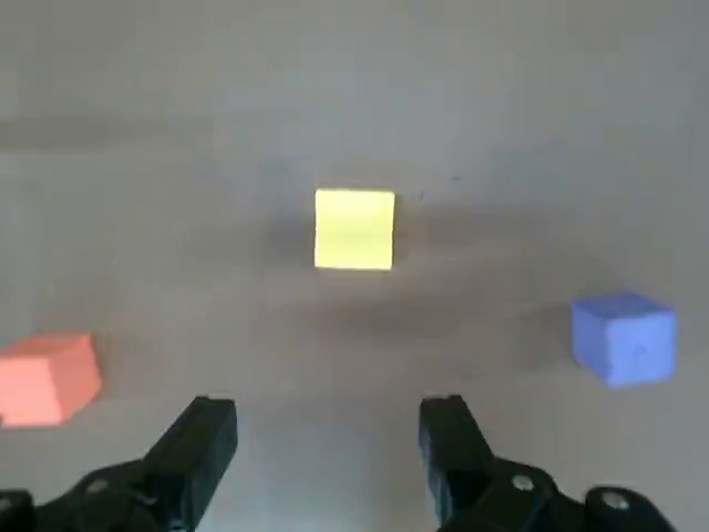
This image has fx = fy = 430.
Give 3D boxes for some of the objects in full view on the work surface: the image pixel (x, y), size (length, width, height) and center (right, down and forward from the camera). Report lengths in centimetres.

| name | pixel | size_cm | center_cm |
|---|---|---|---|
| blue cube | [627, 339] | [6.4, 6.1, 6.6] | [23.4, 6.1, 38.0] |

